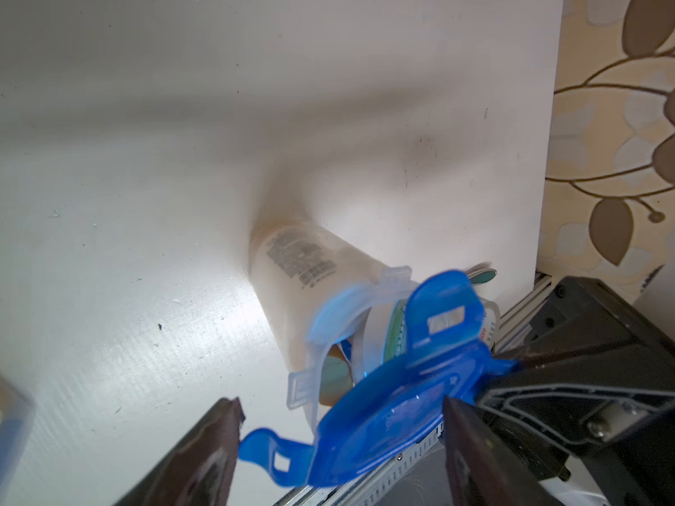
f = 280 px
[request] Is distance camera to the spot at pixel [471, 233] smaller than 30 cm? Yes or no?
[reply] No
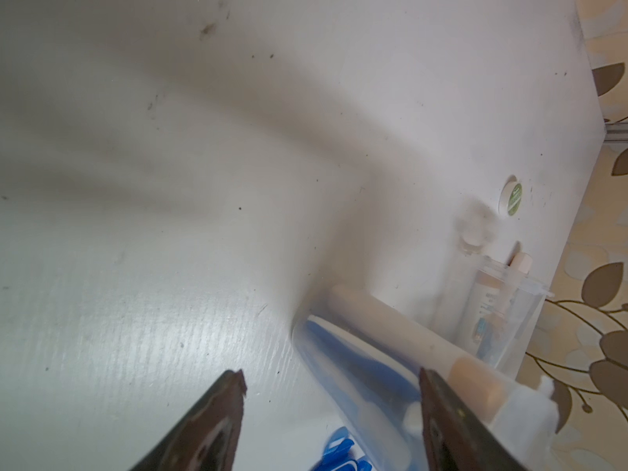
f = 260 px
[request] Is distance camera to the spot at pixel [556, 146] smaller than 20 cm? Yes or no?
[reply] No
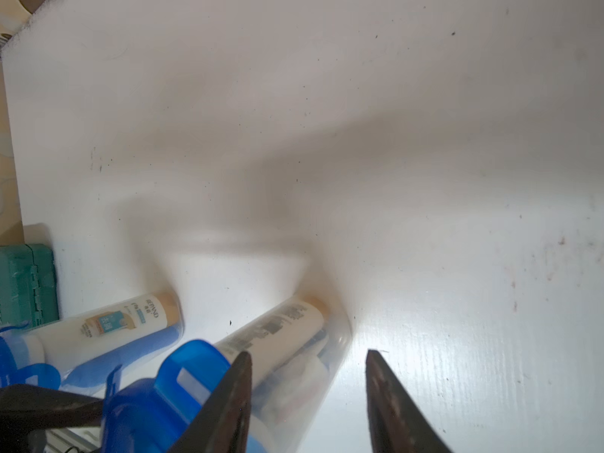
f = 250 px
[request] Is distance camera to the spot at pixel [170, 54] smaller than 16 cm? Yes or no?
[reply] No
